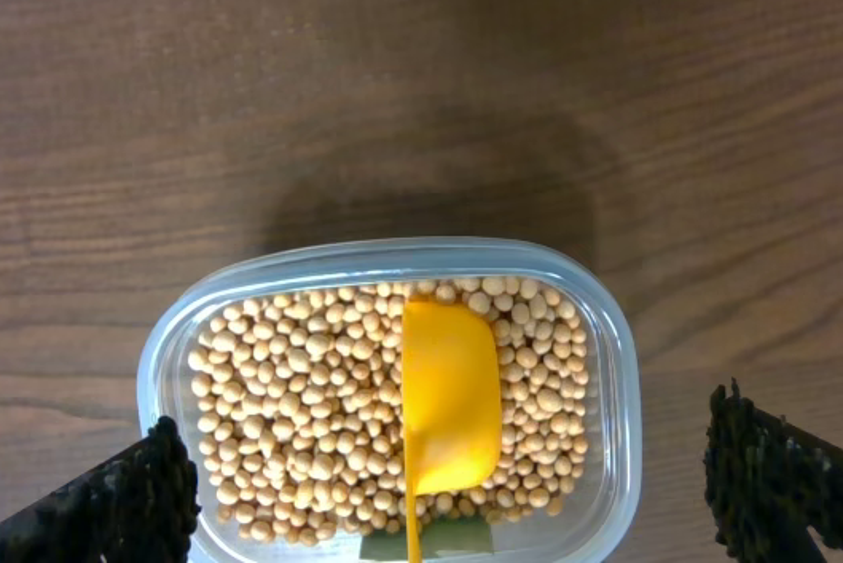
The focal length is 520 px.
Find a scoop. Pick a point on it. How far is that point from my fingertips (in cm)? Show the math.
Where the fingertips would meet: pixel (432, 463), depth ~ 9.5 cm
Scoop: pixel (450, 361), depth ~ 16.6 cm
Ahead = object depth - fingertip depth = 16.6 - 9.5 = 7.1 cm
Right of the fingertips ~ 0.6 cm
Down from the fingertips ~ -0.7 cm
Total distance = sqrt(ahead**2 + right**2 + down**2) = sqrt(7.1**2 + 0.6**2 + (-0.7)**2) = 7.2 cm
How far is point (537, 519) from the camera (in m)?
0.187
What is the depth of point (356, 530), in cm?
18.8
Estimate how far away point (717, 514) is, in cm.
9.2
